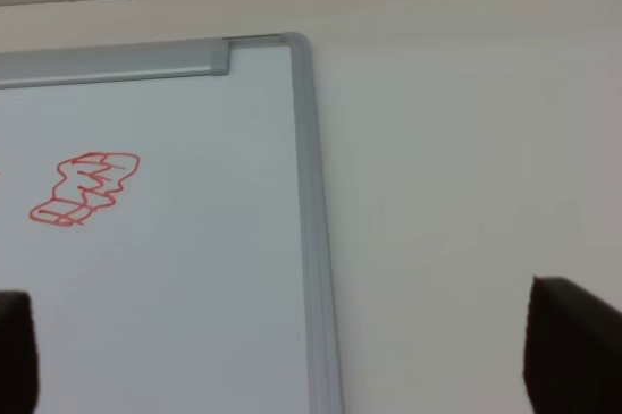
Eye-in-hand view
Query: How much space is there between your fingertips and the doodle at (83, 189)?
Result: 15.9 inches
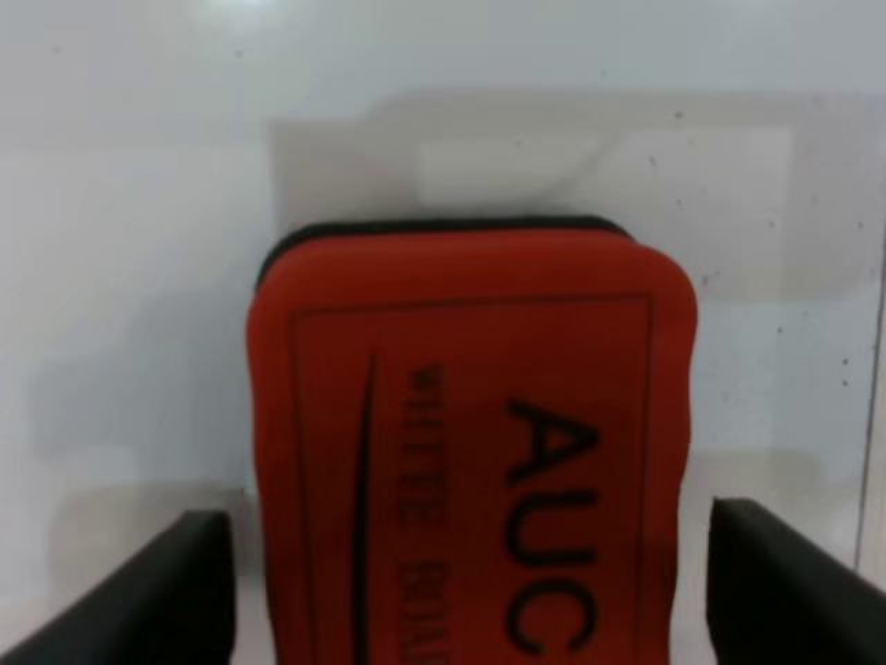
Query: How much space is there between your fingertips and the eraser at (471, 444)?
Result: 0.7 inches
